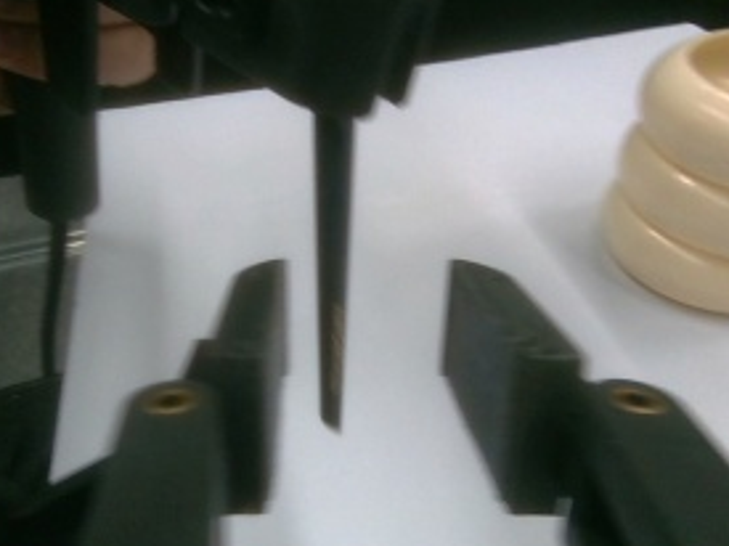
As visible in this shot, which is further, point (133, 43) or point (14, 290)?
point (14, 290)

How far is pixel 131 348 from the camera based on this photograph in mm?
266

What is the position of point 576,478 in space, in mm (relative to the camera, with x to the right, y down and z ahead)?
(26, 25, 74)

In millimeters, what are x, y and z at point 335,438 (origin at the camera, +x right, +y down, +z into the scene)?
(-12, 67, 235)

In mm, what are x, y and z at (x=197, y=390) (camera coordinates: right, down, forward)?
(-21, 15, 70)

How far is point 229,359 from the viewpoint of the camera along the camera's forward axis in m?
0.07

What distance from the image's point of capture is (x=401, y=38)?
85 mm

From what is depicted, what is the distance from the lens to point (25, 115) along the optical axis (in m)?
0.17

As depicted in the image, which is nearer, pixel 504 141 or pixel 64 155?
pixel 64 155

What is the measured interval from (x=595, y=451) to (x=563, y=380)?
1.1cm

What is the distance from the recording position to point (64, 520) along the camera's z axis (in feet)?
0.20

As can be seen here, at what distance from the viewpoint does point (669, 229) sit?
0.876 ft

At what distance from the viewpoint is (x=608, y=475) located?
6.5 centimetres

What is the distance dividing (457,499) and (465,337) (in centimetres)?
14.5

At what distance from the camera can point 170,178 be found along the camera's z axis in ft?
1.18

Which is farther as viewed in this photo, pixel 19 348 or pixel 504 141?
pixel 19 348

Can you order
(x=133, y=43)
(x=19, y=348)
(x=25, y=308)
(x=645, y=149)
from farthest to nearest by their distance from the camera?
(x=25, y=308)
(x=19, y=348)
(x=645, y=149)
(x=133, y=43)

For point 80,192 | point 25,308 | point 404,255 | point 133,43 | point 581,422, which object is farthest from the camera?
point 25,308

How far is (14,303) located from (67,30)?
1207 millimetres

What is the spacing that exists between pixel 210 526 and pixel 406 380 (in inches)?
8.16

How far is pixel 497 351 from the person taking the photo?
0.270 feet

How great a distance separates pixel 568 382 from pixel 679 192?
0.21 m

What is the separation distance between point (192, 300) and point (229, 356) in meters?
0.23
